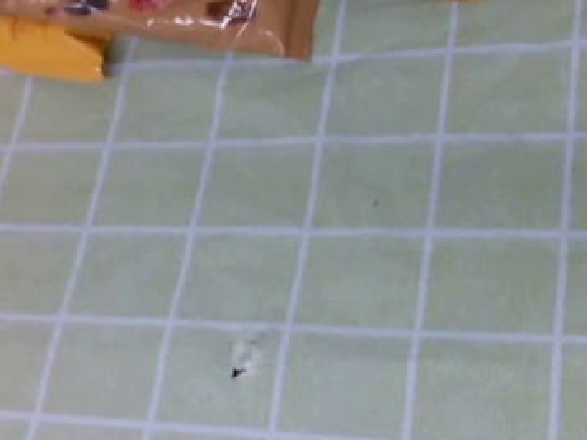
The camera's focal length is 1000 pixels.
Q: Estimate how far from the lens the point at (x=475, y=355) is. [cm]
A: 33.7 centimeters.
Q: Which of these two is further from the camera: the point at (x=414, y=393), the point at (x=218, y=51)?
A: The point at (x=218, y=51).
Q: Tell me the distance from the viewpoint to the point at (x=7, y=76). [cm]
A: 46.6 centimeters.
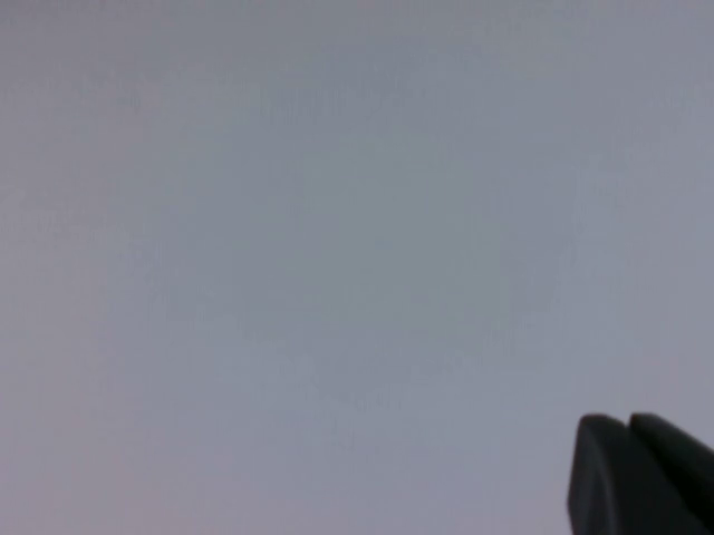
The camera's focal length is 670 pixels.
Q: Estimate how far from the lens the point at (x=408, y=144) is. [cm]
A: 33.5 centimeters.
Q: Which of these two is further from the camera: the point at (x=240, y=36), the point at (x=633, y=453)?
A: The point at (x=240, y=36).
Q: Tell me the distance from the viewpoint to the point at (x=610, y=27). [cm]
A: 32.8 centimeters.
